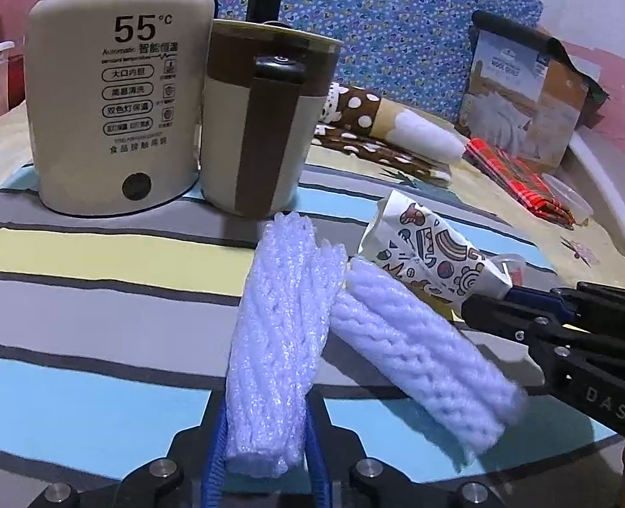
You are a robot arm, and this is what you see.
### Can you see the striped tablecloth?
Yes.

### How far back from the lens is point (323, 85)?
Somewhere near 21.0 cm.

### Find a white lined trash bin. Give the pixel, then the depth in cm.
The camera can't see the white lined trash bin from here.

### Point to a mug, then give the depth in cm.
(264, 116), 16.9 cm

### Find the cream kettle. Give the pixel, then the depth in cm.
(117, 102), 17.4 cm

